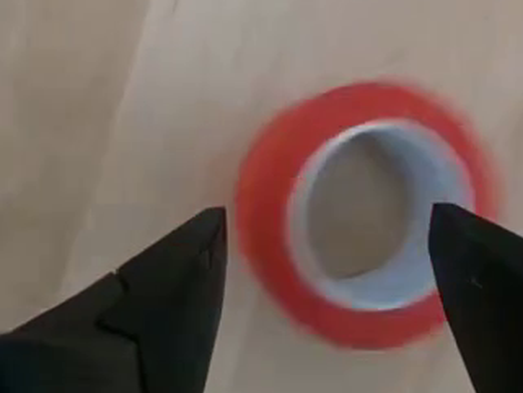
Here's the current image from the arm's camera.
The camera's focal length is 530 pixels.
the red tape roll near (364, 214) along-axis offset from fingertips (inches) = 1.3
